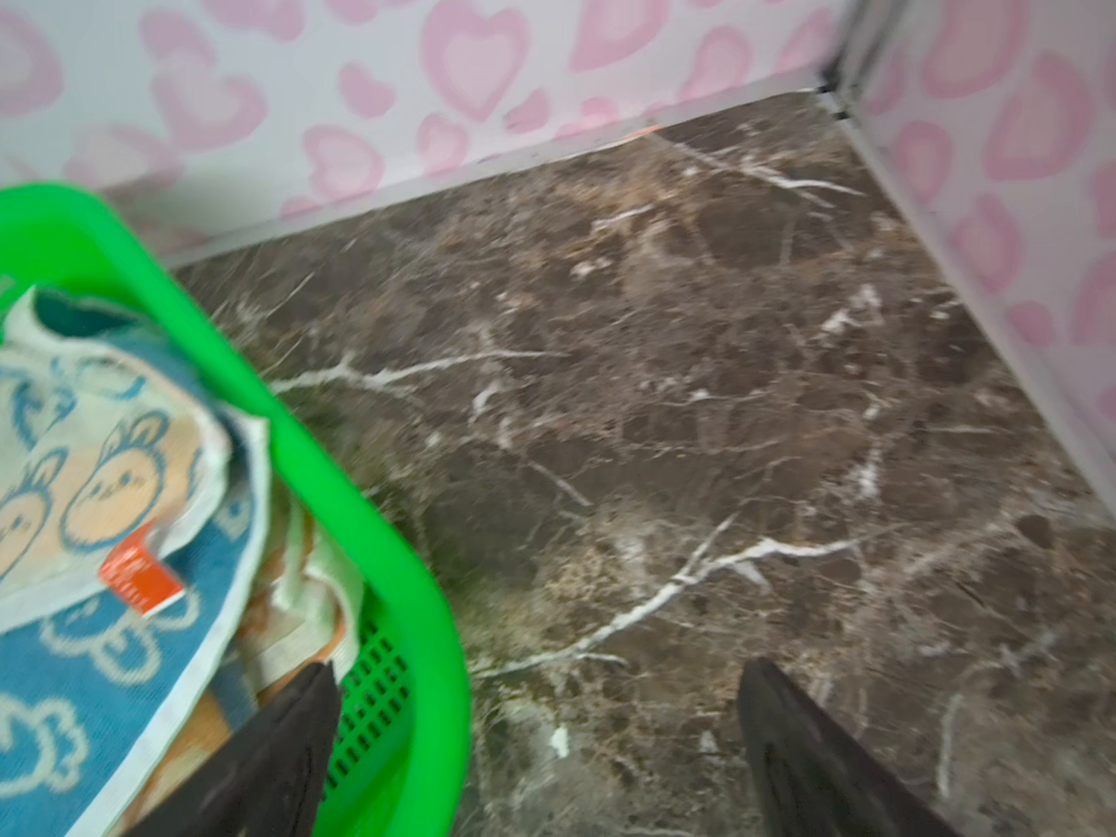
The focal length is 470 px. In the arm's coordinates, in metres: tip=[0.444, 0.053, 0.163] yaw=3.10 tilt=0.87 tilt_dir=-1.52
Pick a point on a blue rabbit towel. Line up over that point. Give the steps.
Blue rabbit towel: at (25, 739)
Spot straight below the gripper: (562, 654)
Offset right in the picture ≈ -0.203 m
Offset up in the picture ≈ -0.024 m
Picture right, in the arm's axes = (cos(yaw), sin(yaw)) = (cos(3.10), sin(3.10)) = (-0.999, 0.042)
Picture up, in the arm's axes = (-sin(yaw), cos(yaw)) = (-0.042, -0.999)
Move = offset right * picture right + offset up * picture up = -0.203 * (-0.999, 0.042) + (-0.024) * (-0.042, -0.999) = (0.204, 0.015) m
New position = tip + move = (0.444, 0.053) + (0.204, 0.015) = (0.648, 0.068) m
Distance to move = sqrt(0.204^2 + 0.015^2) = 0.205 m
Lined up to begin with (within 0.02 m)? 0.205 >= 0.02, so no
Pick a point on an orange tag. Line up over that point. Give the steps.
Orange tag: at (137, 577)
Spot straight below the gripper: (562, 654)
Offset right in the picture ≈ -0.158 m
Offset up in the picture ≈ 0.028 m
Picture right, in the arm's axes = (cos(yaw), sin(yaw)) = (cos(3.10), sin(3.10)) = (-0.999, 0.042)
Picture up, in the arm's axes = (-sin(yaw), cos(yaw)) = (-0.042, -0.999)
Move = offset right * picture right + offset up * picture up = -0.158 * (-0.999, 0.042) + 0.028 * (-0.042, -0.999) = (0.157, -0.035) m
New position = tip + move = (0.444, 0.053) + (0.157, -0.035) = (0.601, 0.018) m
Distance to move = sqrt(0.157^2 + (-0.035)^2) = 0.161 m
Lined up to begin with (within 0.02 m)? 0.161 >= 0.02, so no
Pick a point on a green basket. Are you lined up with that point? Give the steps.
Green basket: at (25, 236)
Spot straight below the gripper: (562, 654)
Offset right in the picture ≈ -0.279 m
Offset up in the picture ≈ 0.195 m
Picture right, in the arm's axes = (cos(yaw), sin(yaw)) = (cos(3.10), sin(3.10)) = (-0.999, 0.042)
Picture up, in the arm's axes = (-sin(yaw), cos(yaw)) = (-0.042, -0.999)
Move = offset right * picture right + offset up * picture up = -0.279 * (-0.999, 0.042) + 0.195 * (-0.042, -0.999) = (0.271, -0.207) m
New position = tip + move = (0.444, 0.053) + (0.271, -0.207) = (0.715, -0.154) m
Distance to move = sqrt(0.271^2 + (-0.207)^2) = 0.341 m
Lined up (within 0.02 m)? 0.341 >= 0.02, so no
